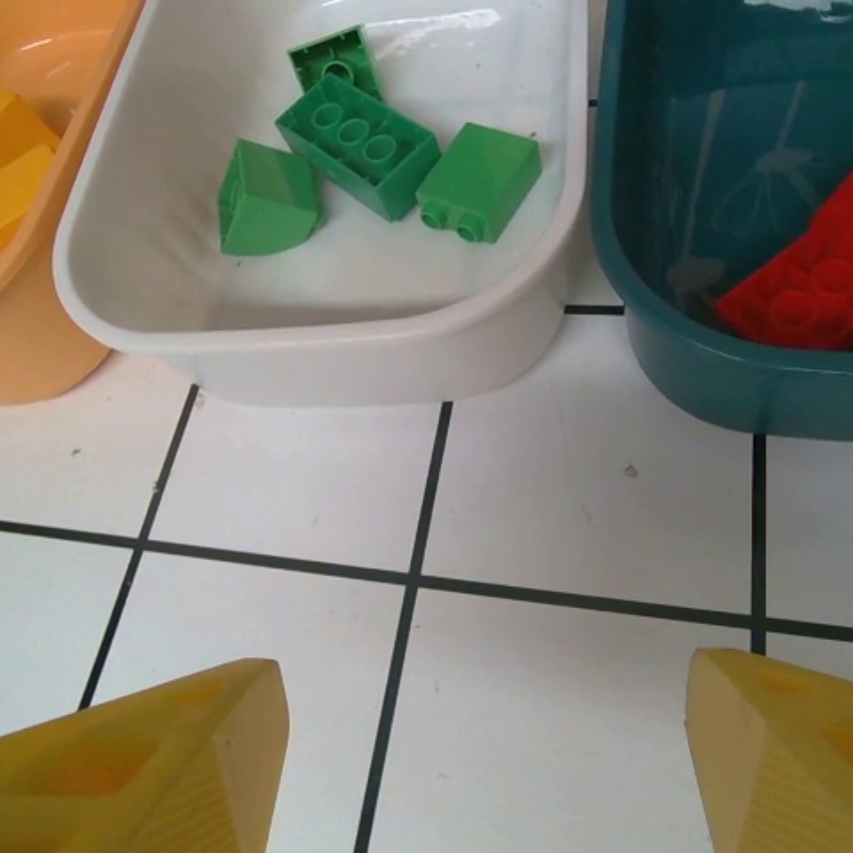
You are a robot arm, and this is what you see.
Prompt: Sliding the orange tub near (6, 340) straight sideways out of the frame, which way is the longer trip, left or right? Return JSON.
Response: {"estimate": "right"}

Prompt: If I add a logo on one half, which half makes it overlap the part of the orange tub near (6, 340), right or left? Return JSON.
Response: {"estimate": "left"}

